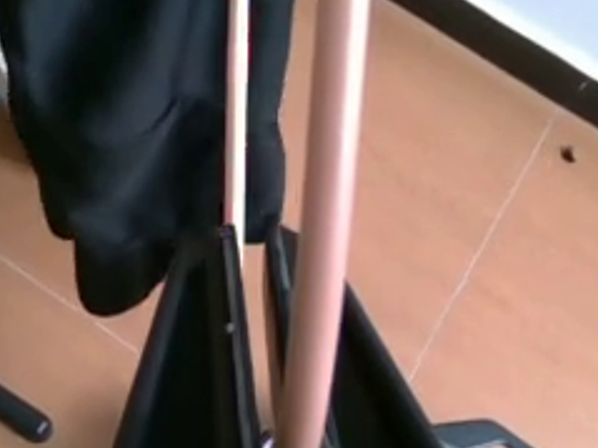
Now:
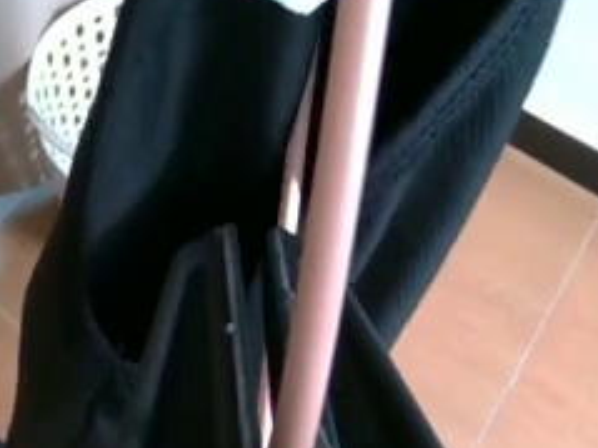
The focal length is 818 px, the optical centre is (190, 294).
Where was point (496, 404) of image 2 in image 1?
[445, 309]
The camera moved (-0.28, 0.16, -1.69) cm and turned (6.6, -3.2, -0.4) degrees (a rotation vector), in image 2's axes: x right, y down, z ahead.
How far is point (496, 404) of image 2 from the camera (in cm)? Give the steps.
Same point in image 1: (445, 309)
Lens distortion: small
Without the rotation = (445, 309) rotated by (-6.6, 3.2, 0.4) degrees = (498, 407)
Parallax in y = 407 - 404 = 3 px, too small to triangulate
Estimated depth ~ 127.3 cm
